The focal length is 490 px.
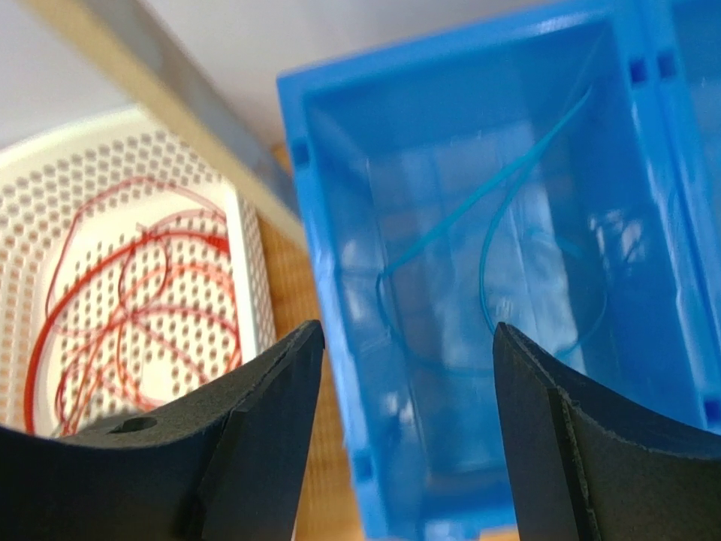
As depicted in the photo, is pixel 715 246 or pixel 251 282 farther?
pixel 251 282

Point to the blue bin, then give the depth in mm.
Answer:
(318, 169), 212 mm

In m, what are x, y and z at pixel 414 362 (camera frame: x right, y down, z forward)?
(0.035, 0.058, 0.303)

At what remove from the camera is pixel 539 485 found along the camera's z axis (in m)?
0.093

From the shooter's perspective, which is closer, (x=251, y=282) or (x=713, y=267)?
(x=713, y=267)

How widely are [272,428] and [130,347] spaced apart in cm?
33.3

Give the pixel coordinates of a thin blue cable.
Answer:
(483,269)

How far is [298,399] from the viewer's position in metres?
0.118

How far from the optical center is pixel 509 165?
0.295 metres

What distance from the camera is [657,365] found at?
0.207 metres

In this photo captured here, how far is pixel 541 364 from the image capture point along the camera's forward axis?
0.334 ft

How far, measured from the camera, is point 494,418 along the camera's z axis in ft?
0.955

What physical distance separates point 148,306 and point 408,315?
0.214 metres

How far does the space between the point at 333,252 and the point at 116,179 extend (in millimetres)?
273

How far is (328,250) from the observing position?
0.681 ft

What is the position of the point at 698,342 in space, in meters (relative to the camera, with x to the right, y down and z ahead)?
(0.127, 0.027, 0.171)

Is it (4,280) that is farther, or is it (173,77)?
(4,280)

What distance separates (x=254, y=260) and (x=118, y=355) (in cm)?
15.1

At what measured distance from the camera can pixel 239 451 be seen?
0.079 metres
